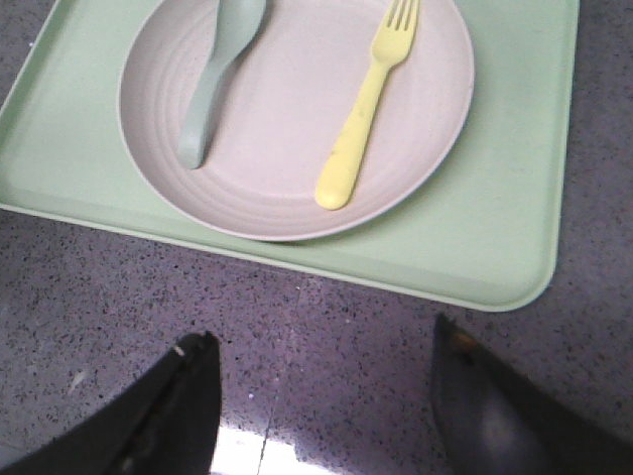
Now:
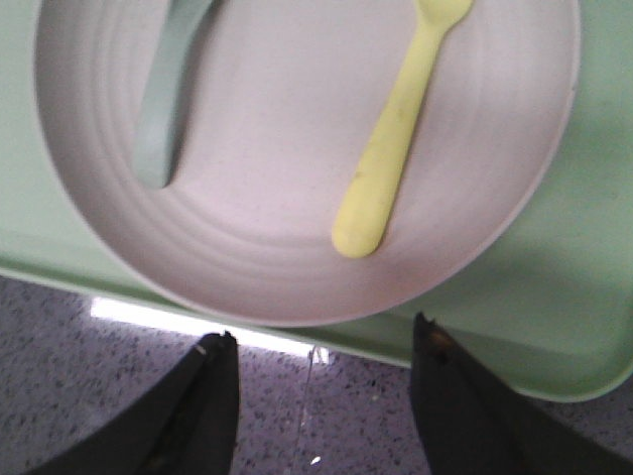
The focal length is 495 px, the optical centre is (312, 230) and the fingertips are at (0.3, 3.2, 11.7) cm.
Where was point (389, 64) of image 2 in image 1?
[354, 89]
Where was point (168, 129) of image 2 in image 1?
[203, 131]
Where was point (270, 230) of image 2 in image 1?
[271, 195]
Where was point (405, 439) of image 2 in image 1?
[372, 354]
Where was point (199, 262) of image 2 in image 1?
[219, 214]
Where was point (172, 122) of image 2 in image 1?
[206, 127]
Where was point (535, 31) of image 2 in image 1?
[449, 64]
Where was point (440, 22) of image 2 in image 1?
[386, 61]
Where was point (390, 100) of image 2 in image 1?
[354, 107]
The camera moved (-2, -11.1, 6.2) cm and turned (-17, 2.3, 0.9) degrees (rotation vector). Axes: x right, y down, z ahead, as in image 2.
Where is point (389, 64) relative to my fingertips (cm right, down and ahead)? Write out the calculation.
Match in image 1: (354, 89)
Lens distortion: small
Without the rotation = (354, 89) rotated by (17, -2.3, -0.9) degrees = (335, -90)
Shift in y = -90 - 64 = -154 px
Pixels from centre = -90 - 230 = -320 px
Depth = (focal length * move down - pixels from centre * move ahead) / shift = (495 * (-11.1) - (-320) * 6.2) / (-154) = (-5494.5 - (-1984)) / (-154) = -3510.5 / (-154) = 22.8 cm
Right of the camera = (x - centre x) * depth / focal length = (389 - 312) * 22.8 / 495 = 3.5 cm
Down from the camera = (y - centre y) * depth / focal length = (64 - 230) * 22.8 / 495 = -7.6 cm
Offset = (right, down, depth) - fingertips = (3.5, -7.6, 22.8) - (0.3, 3.2, 11.7) = (3.2, -10.8, 11.1) cm
Between the fingers? no
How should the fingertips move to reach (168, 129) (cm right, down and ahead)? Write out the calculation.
Match in image 1: (203, 131)
Lens distortion: small
Without the rotation = (203, 131) rotated by (17, -2.3, -0.9) degrees = (165, -36)
Shift in y = -36 - 129 = -165 px
Pixels from centre = -36 - 230 = -266 px
Depth = (focal length * move down - pixels from centre * move ahead) / shift = (495 * (-11.1) - (-266) * 6.2) / (-165) = (-5494.5 - (-1649.2)) / (-165) = -3845.3 / (-165) = 23.3 cm
Right of the camera = (x - centre x) * depth / focal length = (168 - 312) * 23.3 / 495 = -6.8 cm
Down from the camera = (y - centre y) * depth / focal length = (129 - 230) * 23.3 / 495 = -4.8 cm
Offset = (right, down, depth) - fingertips = (-6.8, -4.8, 23.3) - (0.3, 3.2, 11.7) = (-7.1, -8.0, 11.6) cm
Between the fingers? no
